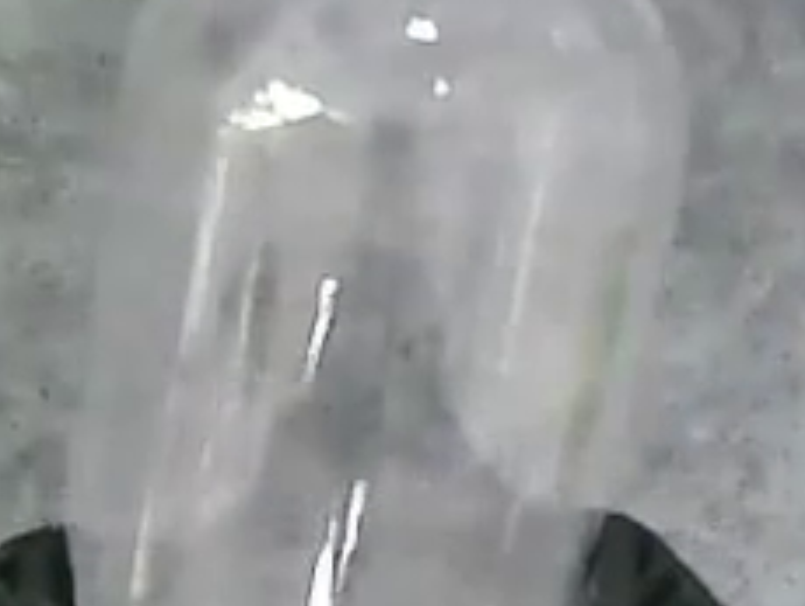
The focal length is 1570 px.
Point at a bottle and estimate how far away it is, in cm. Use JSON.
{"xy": [404, 117], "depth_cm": 13.1}
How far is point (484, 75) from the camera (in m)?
0.132
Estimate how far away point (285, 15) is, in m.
0.129
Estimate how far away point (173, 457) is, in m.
0.137
